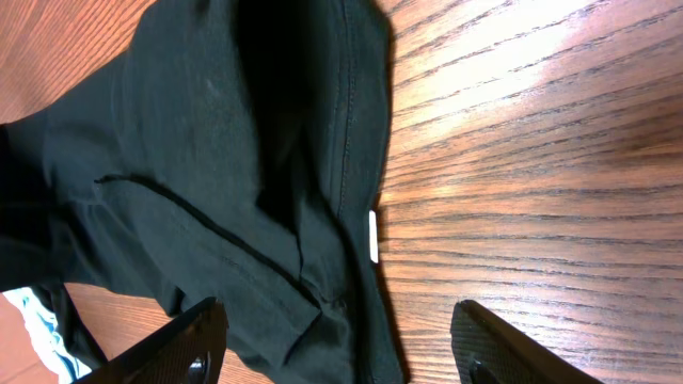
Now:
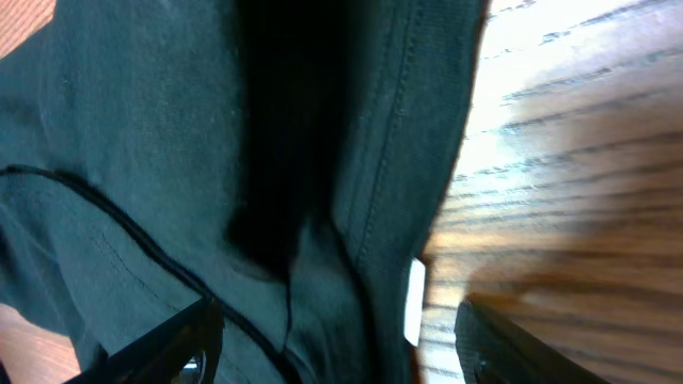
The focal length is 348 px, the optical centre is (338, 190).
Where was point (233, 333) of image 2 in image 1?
[265, 271]
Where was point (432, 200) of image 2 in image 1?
[377, 173]
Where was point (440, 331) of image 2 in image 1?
[393, 254]
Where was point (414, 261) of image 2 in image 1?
[370, 212]
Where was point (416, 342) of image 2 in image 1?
[377, 262]
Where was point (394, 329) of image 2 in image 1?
[364, 256]
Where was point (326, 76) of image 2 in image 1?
[304, 102]
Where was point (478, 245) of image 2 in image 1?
[407, 198]
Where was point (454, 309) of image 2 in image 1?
[399, 240]
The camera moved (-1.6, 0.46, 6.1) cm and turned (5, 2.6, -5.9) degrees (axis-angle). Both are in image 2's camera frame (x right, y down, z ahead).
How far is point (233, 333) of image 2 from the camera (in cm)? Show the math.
Match in image 1: (265, 271)
Lens distortion: small
Without the rotation = (265, 271) rotated by (-5, -2.6, 5.9) degrees = (237, 296)
Disparity in y = 296 - 333 = -37 px
Pixels from centre = 296 - 190 = 106 px
Depth = (focal length × move down - pixels from centre × move ahead) / disparity = (348 × 0.46 - 106 × 6.1) / (-37) = (160.08 - 646.6) / (-37) = -486.52 / (-37) = 13.1 cm
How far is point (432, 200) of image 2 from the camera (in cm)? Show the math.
Match in image 1: (377, 173)
Lens distortion: small
Without the rotation = (377, 173) rotated by (-5, -2.6, 5.9) degrees = (361, 207)
Disparity in x = 361 - 432 = -71 px
Pixels from centre = 361 - 338 = 23 px
Depth = (focal length × move right - pixels from centre × move ahead) / disparity = (348 × (-1.6) - 23 × 6.1) / (-71) = (-556.8 - 140.3) / (-71) = -697.1 / (-71) = 9.8 cm
